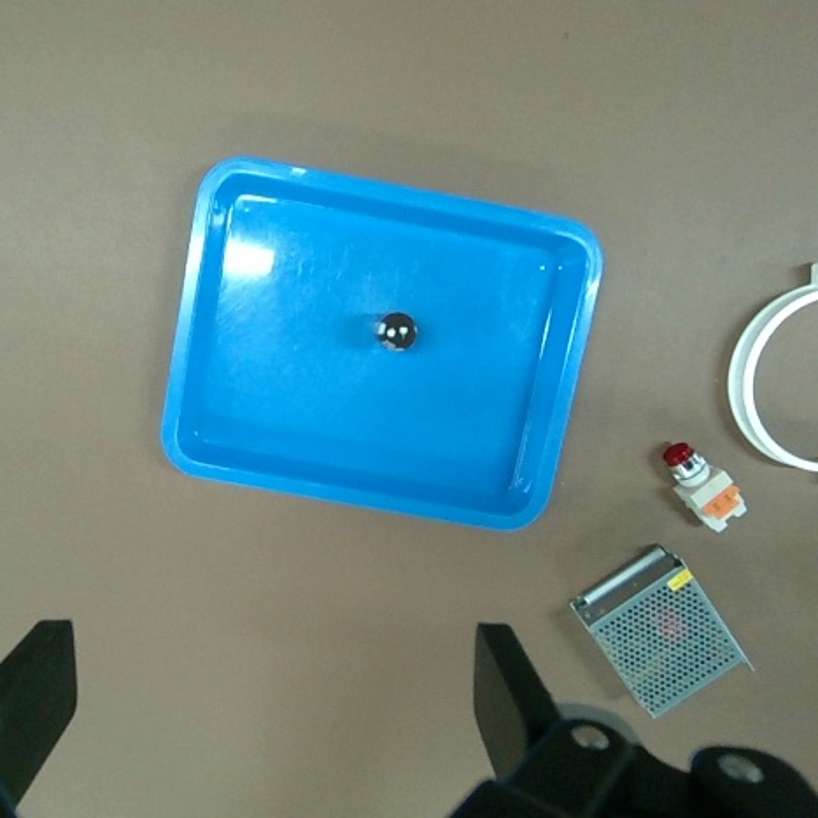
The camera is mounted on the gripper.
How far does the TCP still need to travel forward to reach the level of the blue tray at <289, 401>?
0.433 metres
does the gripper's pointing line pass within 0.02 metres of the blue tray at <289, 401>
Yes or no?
no
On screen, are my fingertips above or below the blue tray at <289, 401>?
below
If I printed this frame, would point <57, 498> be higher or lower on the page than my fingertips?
higher
